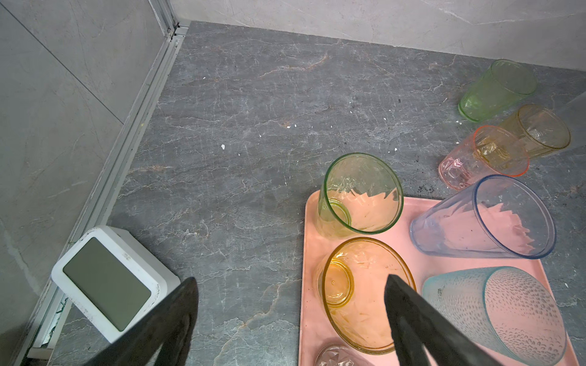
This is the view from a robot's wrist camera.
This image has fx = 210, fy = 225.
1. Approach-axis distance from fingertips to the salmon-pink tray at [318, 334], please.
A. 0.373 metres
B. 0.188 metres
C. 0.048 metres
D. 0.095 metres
D
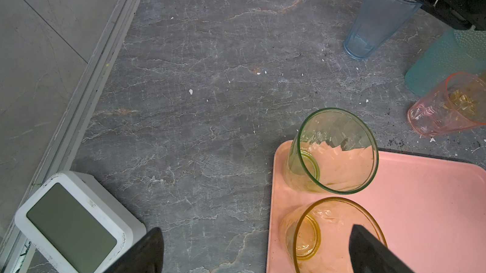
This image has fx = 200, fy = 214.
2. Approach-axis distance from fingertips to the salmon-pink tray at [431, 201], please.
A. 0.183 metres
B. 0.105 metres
A
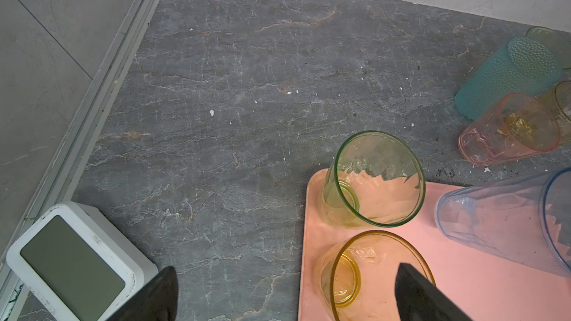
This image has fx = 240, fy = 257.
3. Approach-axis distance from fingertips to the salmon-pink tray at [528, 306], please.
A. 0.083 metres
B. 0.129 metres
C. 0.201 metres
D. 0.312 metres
B
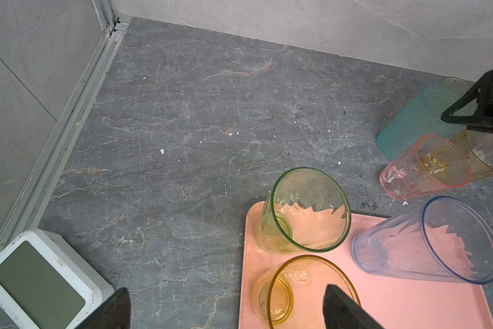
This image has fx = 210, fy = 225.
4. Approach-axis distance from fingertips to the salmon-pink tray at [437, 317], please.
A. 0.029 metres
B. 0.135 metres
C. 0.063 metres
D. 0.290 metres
B
